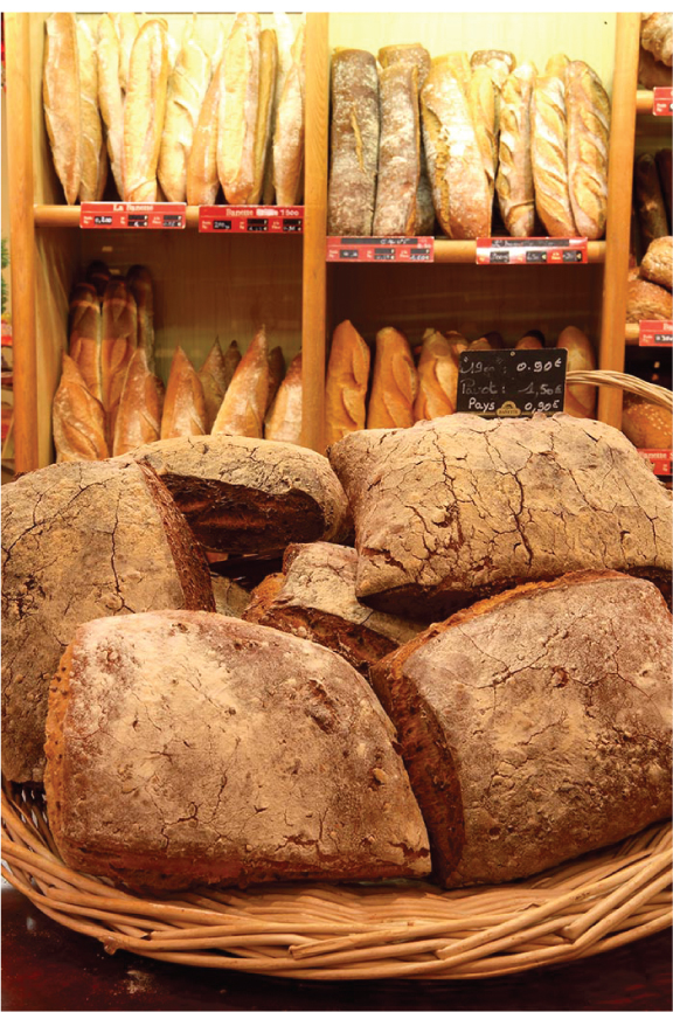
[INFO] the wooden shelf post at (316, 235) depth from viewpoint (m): 3.04
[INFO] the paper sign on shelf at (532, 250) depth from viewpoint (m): 3.00
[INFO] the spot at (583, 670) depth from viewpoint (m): 1.90
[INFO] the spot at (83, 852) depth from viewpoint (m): 1.77
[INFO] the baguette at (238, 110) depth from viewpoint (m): 3.03
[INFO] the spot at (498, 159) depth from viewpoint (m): 3.06
